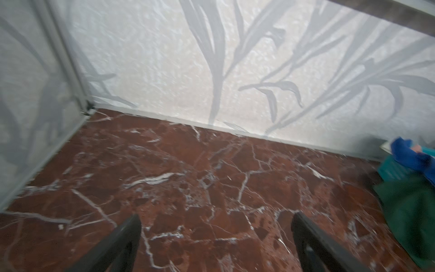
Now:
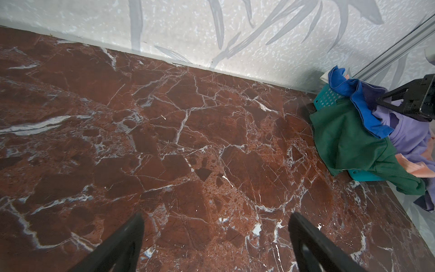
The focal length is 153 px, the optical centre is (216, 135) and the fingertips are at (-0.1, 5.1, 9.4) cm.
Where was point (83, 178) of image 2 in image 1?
[178, 220]
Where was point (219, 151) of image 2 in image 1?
[274, 213]
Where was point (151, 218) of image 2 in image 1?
[219, 265]
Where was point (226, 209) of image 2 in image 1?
out of view
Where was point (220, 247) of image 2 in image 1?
out of view
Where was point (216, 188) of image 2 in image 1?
[273, 251]
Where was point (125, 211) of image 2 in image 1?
[202, 253]
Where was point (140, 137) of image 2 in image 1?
[213, 192]
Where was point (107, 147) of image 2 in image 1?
[192, 198]
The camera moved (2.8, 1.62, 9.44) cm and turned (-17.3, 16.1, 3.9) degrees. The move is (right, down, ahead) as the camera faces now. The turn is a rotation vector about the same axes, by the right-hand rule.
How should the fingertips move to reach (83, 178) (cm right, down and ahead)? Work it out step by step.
Same point in image 1: (178, 220)
Lens distortion: small
Without the rotation = (178, 220) rotated by (17.3, -16.1, -3.9) degrees = (140, 176)
Disparity in x = 140 - 83 = 57 px
Pixels from centre = 140 - 216 = -76 px
Depth = (focal length * move right - pixels from centre * move ahead) / disparity = (153 * 2.8 - (-76) * 9.44) / 57 = (428.4 - (-717.44)) / 57 = 1145.84 / 57 = 20.1 cm
Right of the camera ~ -17.6 cm
Down from the camera ~ 5.3 cm
Offset = (right, down, depth) - fingertips = (-17.6, 5.3, 20.1) - (-0.1, 5.1, 9.4) = (-17.5, 0.2, 10.7) cm
Is that point where the fingertips would close? no
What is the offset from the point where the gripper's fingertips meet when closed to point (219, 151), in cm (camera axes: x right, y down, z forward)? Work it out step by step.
Same point in image 1: (274, 213)
Lens distortion: small
Without the rotation = (274, 213) rotated by (17.3, -16.1, -3.9) degrees = (228, 156)
Disparity in x = 228 - 219 = 9 px, too small to triangulate
Estimated depth ~ 31.2 cm
Right of the camera ~ 0.5 cm
Down from the camera ~ 3.0 cm
Offset = (right, down, depth) - fingertips = (0.5, 3.0, 31.2) - (-0.1, 5.1, 9.4) = (0.6, -2.1, 21.8) cm
Is that point where the fingertips would close? no
